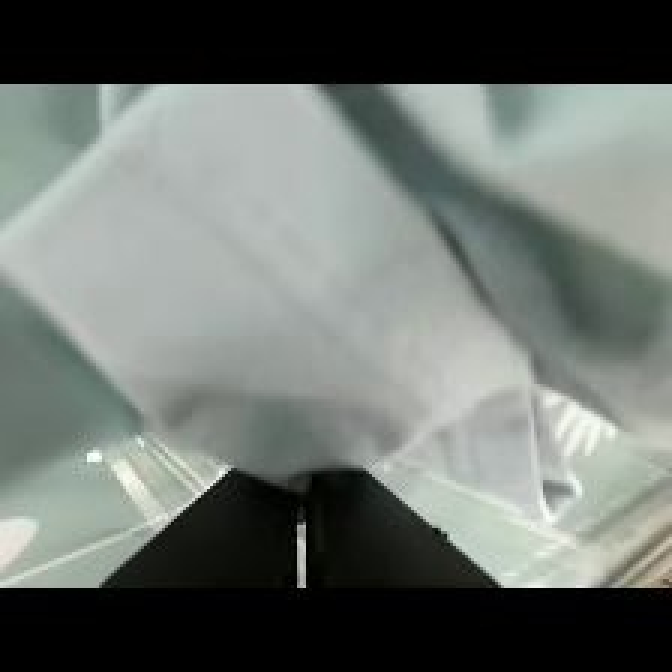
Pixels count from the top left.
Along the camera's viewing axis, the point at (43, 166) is 5.0 inches out.
